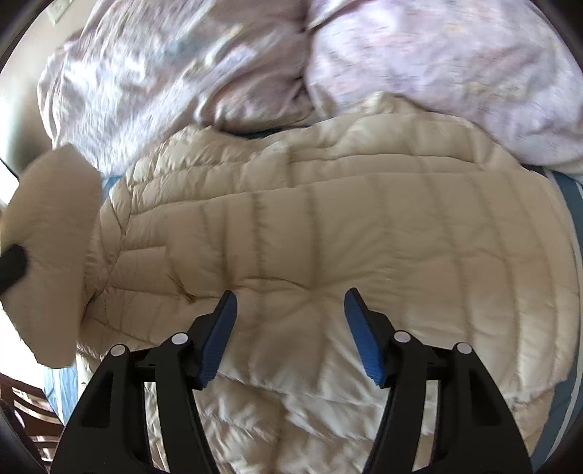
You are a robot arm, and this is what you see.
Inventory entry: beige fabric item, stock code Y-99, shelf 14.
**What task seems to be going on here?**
The grippers seem to be folding or straightening a piece of cloth.

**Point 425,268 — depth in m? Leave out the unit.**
0.132

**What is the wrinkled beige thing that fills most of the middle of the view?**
It is a piece of beige fabric that looks folded over.

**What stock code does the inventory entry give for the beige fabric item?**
Y-99

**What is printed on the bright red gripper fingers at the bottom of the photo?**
The gripper fingers are black, not bright red, and no print can be seen on them.

